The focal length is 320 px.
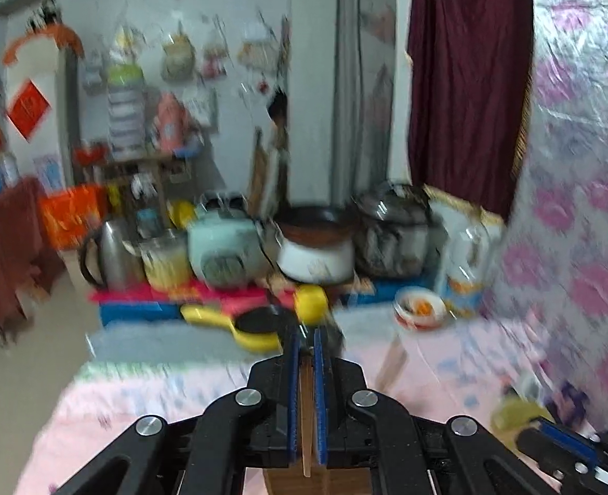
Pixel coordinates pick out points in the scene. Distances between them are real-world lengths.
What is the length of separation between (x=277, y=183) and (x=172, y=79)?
1.099m

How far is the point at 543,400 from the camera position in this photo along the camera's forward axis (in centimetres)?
42.8

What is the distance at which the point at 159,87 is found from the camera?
189.5 centimetres

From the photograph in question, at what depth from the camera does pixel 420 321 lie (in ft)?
2.154

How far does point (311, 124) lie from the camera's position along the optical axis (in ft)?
6.828

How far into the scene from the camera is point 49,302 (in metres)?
1.522

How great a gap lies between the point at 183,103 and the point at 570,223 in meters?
2.185

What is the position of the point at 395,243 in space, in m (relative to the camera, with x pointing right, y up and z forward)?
(0.262, 0.011, 0.889)

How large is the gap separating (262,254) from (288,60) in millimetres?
1575

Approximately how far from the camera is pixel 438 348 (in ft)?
1.996

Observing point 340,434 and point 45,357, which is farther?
point 45,357

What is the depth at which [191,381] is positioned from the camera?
1.741 feet

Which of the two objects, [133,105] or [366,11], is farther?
[366,11]

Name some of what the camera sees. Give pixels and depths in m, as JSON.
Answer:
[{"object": "wooden holder", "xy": [318, 485], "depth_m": 0.300}]

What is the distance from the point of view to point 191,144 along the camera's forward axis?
6.330ft

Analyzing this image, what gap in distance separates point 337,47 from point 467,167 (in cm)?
159.6

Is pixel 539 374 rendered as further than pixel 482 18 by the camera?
No

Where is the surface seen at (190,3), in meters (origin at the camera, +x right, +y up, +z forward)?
(-0.804, 1.732, 1.680)
